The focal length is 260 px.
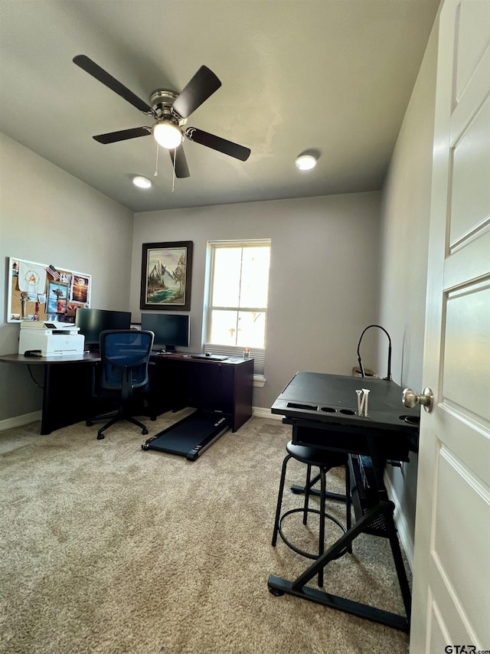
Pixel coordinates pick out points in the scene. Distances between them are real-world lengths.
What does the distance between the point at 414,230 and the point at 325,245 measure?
1773 millimetres

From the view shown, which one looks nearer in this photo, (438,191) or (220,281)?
(438,191)

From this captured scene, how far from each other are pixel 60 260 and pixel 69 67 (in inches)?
76.4

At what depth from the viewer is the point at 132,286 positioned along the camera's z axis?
4188 millimetres

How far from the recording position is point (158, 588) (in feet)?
3.78

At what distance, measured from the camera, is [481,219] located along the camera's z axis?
23.3 inches

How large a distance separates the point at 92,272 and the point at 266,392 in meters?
2.86

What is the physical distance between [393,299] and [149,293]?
3.34 meters

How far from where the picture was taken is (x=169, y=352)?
3.67 metres

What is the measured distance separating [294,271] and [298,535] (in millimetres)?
2751

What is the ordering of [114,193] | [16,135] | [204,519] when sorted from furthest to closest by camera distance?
[114,193]
[16,135]
[204,519]

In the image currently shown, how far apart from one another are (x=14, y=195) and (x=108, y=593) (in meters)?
3.39

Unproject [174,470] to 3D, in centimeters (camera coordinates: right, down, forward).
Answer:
(-57, 115, 211)

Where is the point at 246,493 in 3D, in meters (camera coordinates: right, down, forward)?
(0.01, 1.18, 1.86)

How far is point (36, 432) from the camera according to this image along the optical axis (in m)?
2.70

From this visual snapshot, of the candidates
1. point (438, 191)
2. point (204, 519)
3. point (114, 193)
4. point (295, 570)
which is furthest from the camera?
point (114, 193)

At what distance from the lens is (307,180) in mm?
2998

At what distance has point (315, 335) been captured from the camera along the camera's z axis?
335cm

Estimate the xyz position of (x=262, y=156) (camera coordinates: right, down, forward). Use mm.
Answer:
(171, -1691, 2598)

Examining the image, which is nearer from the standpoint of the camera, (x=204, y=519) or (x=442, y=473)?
(x=442, y=473)

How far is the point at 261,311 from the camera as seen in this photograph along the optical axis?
3.67 meters

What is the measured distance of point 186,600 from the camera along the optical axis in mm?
1107

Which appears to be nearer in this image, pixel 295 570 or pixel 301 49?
pixel 295 570
